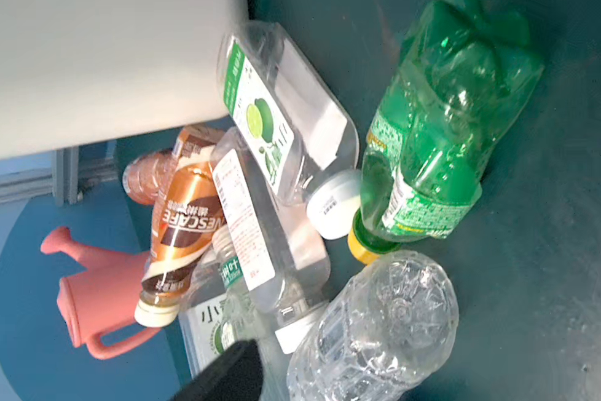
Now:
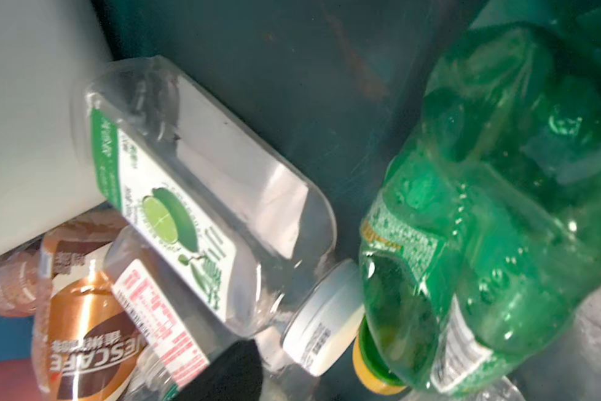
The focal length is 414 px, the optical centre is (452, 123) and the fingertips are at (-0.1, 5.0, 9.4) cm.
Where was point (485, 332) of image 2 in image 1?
[412, 179]
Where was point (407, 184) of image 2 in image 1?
[391, 99]
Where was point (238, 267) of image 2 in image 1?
[292, 152]
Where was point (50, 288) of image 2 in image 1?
[176, 164]
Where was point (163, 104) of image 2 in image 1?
[273, 50]
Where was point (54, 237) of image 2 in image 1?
[187, 132]
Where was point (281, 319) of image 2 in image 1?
[309, 192]
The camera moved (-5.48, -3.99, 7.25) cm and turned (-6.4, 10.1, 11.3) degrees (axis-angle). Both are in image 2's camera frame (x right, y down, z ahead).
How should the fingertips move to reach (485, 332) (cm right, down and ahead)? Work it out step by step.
Match in image 1: (412, 179)
Lens distortion: small
Without the rotation = (412, 179) rotated by (6.4, -10.1, -11.3) degrees = (345, 148)
Parallax in y = 148 - 332 = -184 px
Pixels from centre = 148 - 123 = 25 px
Depth = (focal length * move down - pixels from centre * move ahead) / parallax = (414 * (-3.99) - 25 * 7.25) / (-184) = (-1651.86 - 181.25) / (-184) = -1833.11 / (-184) = 10.0 cm
Right of the camera: about 0.8 cm
Down from the camera: about 4.7 cm
Offset = (right, down, depth) - fingertips = (0.8, 4.7, 10.0) - (-0.1, 5.0, 9.4) = (0.9, -0.3, 0.6) cm
Between the fingers? maybe
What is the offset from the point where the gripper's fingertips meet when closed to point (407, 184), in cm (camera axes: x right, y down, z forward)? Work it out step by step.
Match in image 1: (391, 99)
Lens distortion: small
Without the rotation = (391, 99) rotated by (6.4, -10.1, -11.3) degrees = (304, 71)
Parallax in y = 71 - 184 = -113 px
Pixels from centre = 71 - 123 = -52 px
Depth = (focal length * move down - pixels from centre * move ahead) / parallax = (414 * (-3.99) - (-52) * 7.25) / (-113) = (-1651.86 - (-377)) / (-113) = -1274.86 / (-113) = 11.3 cm
Right of the camera: about -1.2 cm
Down from the camera: about 1.5 cm
Offset = (right, down, depth) - fingertips = (-1.2, 1.5, 11.3) - (-0.1, 5.0, 9.4) = (-1.1, -3.5, 1.9) cm
Between the fingers? no
